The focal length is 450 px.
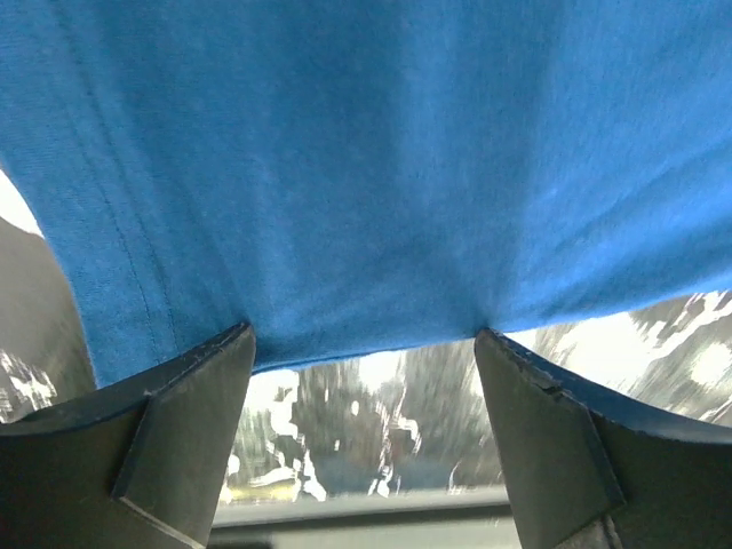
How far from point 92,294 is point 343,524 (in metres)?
0.199

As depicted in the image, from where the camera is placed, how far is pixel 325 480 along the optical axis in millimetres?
224

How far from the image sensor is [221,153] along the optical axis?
0.110 metres

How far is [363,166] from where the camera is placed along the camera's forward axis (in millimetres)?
116

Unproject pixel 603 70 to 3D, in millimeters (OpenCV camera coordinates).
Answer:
(55, -49, 104)

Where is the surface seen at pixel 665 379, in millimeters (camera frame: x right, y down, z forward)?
(128, 43, 190)

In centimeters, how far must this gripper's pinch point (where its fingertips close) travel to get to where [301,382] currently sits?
3.8

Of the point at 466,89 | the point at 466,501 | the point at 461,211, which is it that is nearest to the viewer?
the point at 466,89

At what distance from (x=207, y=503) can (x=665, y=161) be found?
0.495 feet

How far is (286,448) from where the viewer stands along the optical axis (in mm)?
201

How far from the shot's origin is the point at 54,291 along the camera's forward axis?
132mm

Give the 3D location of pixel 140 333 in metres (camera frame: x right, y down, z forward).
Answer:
(-0.070, 0.017, 0.137)

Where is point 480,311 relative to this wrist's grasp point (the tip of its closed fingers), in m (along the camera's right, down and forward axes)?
(0.039, -0.008, -0.001)

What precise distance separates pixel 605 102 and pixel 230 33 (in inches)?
3.51

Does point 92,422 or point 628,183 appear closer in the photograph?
point 92,422

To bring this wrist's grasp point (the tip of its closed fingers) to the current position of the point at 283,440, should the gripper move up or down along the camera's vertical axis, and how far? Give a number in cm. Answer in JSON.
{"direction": "down", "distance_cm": 5.2}

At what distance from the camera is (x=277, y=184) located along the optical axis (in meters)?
0.116

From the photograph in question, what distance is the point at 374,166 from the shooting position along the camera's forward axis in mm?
116

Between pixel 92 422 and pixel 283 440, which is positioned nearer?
pixel 92 422

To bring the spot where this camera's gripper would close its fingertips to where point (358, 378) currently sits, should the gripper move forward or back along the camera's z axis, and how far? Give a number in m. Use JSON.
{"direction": "forward", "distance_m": 0.022}

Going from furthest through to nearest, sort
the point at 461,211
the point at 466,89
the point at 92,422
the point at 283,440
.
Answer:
the point at 283,440, the point at 461,211, the point at 466,89, the point at 92,422

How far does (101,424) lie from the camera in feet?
0.218

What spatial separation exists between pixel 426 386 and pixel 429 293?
0.174 ft

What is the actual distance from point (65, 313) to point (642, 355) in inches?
8.26

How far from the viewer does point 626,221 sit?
132 millimetres

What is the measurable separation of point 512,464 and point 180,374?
0.082 meters
